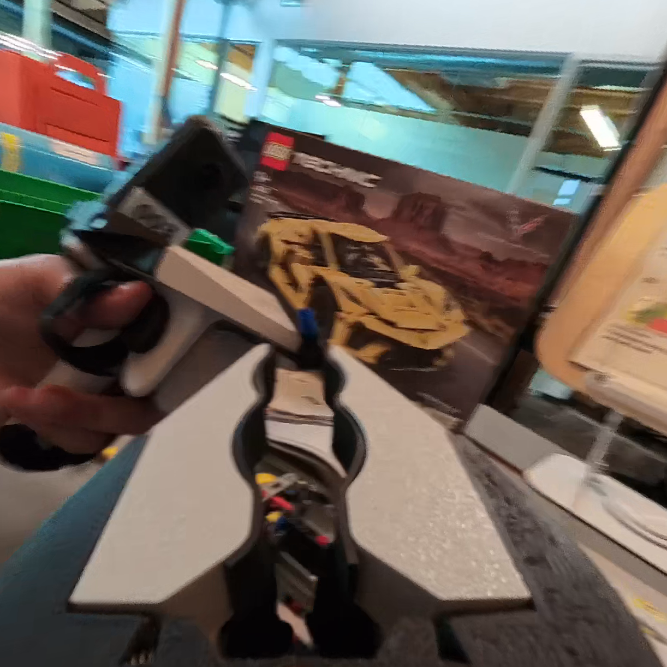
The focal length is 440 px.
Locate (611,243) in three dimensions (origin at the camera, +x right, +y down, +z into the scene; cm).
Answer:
(28.4, -8.5, 49.4)

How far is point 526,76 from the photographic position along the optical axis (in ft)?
14.352

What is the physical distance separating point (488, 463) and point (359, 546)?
0.034 m

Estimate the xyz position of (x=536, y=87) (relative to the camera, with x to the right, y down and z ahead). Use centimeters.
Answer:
(177.0, -210.6, 441.5)

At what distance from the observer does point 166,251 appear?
16.5 cm

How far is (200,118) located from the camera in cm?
24.7

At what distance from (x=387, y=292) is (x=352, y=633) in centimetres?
38.6

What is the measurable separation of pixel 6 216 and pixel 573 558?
0.534m

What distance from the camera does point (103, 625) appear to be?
0.174 ft

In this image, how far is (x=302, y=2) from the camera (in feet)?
18.090

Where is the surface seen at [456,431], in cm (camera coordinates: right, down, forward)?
(13.6, 11.7, 49.8)

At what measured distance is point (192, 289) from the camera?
158mm

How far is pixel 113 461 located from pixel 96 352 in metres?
0.103

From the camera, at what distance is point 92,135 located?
1.325 m

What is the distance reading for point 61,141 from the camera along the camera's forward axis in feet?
3.754

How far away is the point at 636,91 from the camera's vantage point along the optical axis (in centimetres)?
387.8
